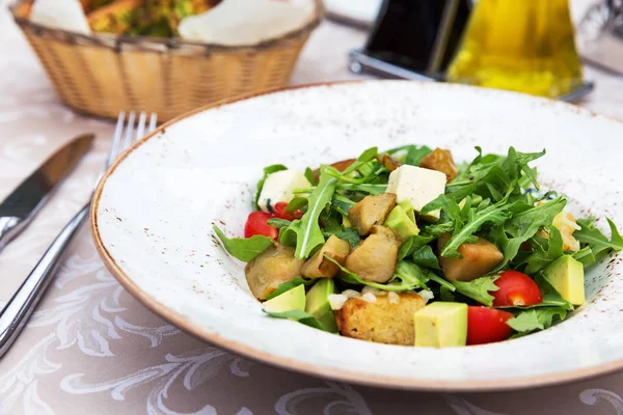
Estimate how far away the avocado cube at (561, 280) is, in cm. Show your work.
Opposite edges: (570, 255), (570, 304)
True size: about 2.3 cm
Size in the image = 304 - 255 = 49 px
Focal length: about 1350 px
Distance = focal length * true size / size in the image = 1350 * 2.3 / 49 = 63.4 cm
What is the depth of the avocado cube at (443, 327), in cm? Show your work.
Opposite edges: (413, 324), (467, 324)
True size: about 2.3 cm
Size in the image = 467 - 413 = 54 px
Distance = focal length * true size / size in the image = 1350 * 2.3 / 54 = 57.5 cm
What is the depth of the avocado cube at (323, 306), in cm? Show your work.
Opposite edges: (322, 279), (326, 331)
True size: about 2.3 cm
Size in the image = sqrt((326 - 322)^2 + (331 - 279)^2) = 52 px
Distance = focal length * true size / size in the image = 1350 * 2.3 / 52 = 59.7 cm
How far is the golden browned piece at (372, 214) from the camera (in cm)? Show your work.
Opposite edges: (353, 227), (394, 193)
True size: about 2.5 cm
Size in the image = sqrt((394 - 353)^2 + (227 - 193)^2) = 53 px
Distance = focal length * true size / size in the image = 1350 * 2.5 / 53 = 63.7 cm
